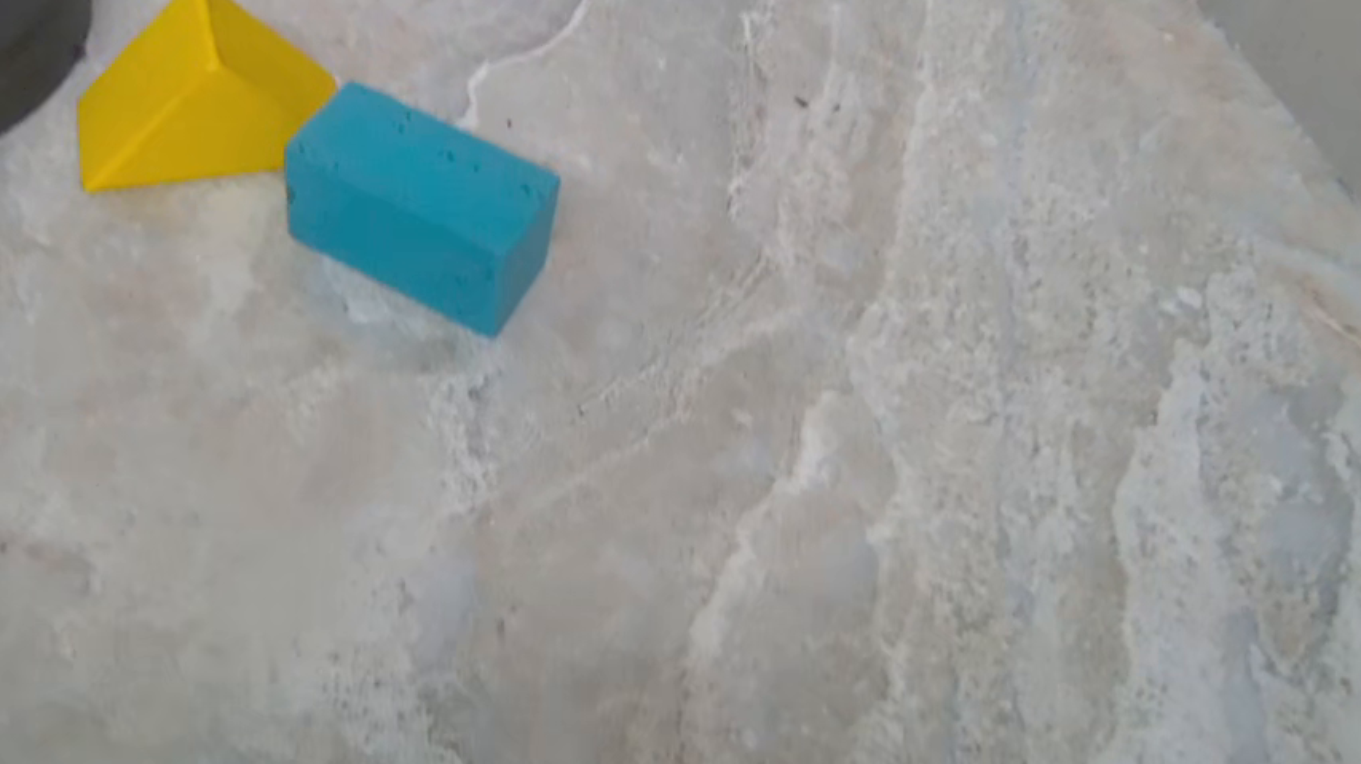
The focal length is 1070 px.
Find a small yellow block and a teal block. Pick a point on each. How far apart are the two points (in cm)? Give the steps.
Small yellow block: at (208, 94), depth ≈ 22.7 cm
Teal block: at (410, 200), depth ≈ 21.2 cm
Difference in the image plane ≈ 5.0 cm
Depth difference = 22.7 - 21.2 = 1.5 cm
Distance = √(difference in the image plane² + depth difference²) = √(5.0² + 1.5²) = 5.2 cm
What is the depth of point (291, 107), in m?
0.238
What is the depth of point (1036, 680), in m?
0.190
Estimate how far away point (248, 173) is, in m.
0.242
